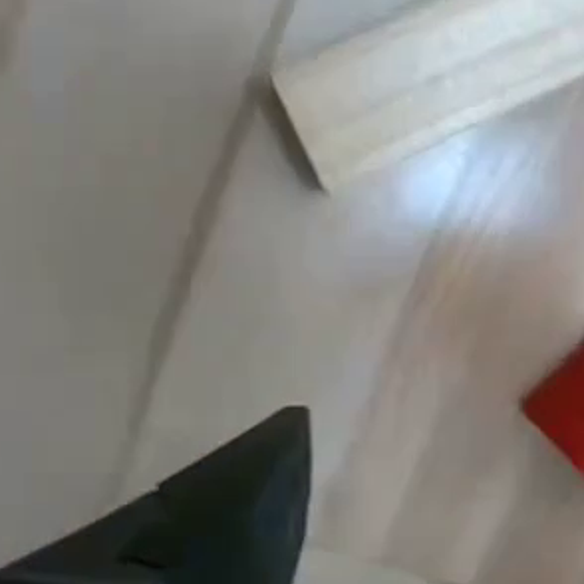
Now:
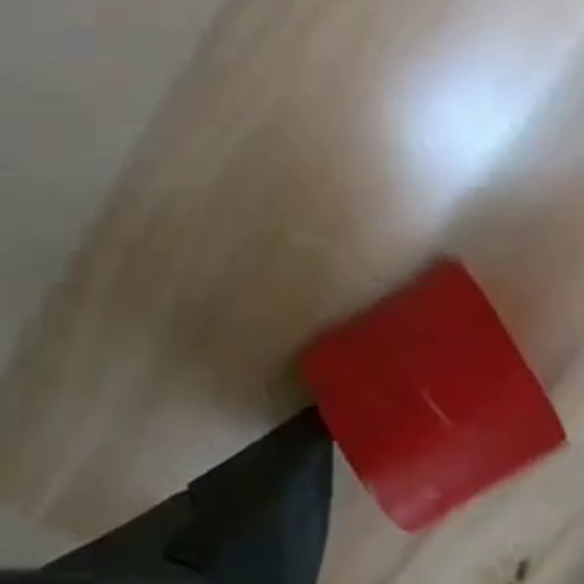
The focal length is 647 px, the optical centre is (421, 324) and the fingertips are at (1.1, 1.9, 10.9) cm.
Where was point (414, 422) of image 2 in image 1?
out of view
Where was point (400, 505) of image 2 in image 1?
out of view
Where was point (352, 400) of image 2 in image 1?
[563, 425]
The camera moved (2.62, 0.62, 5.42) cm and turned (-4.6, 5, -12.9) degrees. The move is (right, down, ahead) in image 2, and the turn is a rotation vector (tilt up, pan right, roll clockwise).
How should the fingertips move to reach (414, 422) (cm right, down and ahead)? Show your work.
Same point in image 1: out of view, so can't triangulate
Estimated depth ≈ 9.5 cm
Right of the camera = (x - centre x) · depth / focal length = (414 - 421) · 9.5 / 647 = -0.1 cm
Down from the camera = (y - centre y) · depth / focal length = (422 - 324) · 9.5 / 647 = 1.4 cm
From the fingertips = (right, down, depth) - fingertips = (-0.1, 1.4, 9.5) - (1.1, 1.9, 10.9) = (-1.2, -0.5, -1.4) cm
Between the fingers? yes
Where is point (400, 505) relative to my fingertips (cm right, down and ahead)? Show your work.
Same point in image 1: out of view, so can't triangulate
Estimated depth ≈ 9.8 cm
Right of the camera = (x - centre x) · depth / focal length = (400 - 421) · 9.8 / 647 = -0.3 cm
Down from the camera = (y - centre y) · depth / focal length = (505 - 324) · 9.8 / 647 = 2.7 cm
From the fingertips = (right, down, depth) - fingertips = (-0.3, 2.7, 9.8) - (1.1, 1.9, 10.9) = (-1.4, 0.8, -1.1) cm
Between the fingers? yes
